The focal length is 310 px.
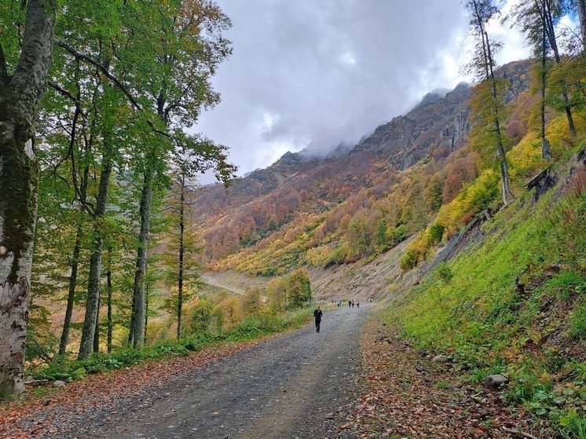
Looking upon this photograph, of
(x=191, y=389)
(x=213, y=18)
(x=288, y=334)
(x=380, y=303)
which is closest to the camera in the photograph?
(x=191, y=389)

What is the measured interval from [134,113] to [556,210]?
12494mm

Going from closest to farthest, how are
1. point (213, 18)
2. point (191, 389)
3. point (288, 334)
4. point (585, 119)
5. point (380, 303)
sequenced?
point (191, 389) → point (213, 18) → point (288, 334) → point (585, 119) → point (380, 303)

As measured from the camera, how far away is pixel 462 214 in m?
30.4

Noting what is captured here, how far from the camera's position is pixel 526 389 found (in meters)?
4.72

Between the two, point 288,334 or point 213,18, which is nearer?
point 213,18

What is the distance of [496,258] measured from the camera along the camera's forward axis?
1227 centimetres

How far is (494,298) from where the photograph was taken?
8.69 metres

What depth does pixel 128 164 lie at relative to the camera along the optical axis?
8.12 meters

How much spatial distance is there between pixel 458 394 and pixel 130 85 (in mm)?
10328

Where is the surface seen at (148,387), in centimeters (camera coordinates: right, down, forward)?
(-323, 377, 687)

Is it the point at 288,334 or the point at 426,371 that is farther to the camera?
the point at 288,334

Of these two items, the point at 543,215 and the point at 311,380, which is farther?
the point at 543,215

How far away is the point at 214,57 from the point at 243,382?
13.4 meters

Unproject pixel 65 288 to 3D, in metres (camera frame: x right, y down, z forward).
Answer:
(-10.74, 3.26, 14.46)

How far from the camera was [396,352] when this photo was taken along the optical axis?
34.1 ft

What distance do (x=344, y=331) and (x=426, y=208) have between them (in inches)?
2492

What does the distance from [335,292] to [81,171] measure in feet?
224

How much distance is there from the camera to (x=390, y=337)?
13.9m

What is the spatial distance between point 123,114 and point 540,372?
9782mm

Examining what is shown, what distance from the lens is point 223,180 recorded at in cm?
829

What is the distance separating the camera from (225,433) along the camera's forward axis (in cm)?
448

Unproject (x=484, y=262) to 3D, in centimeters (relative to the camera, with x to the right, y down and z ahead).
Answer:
(827, 187, 1325)
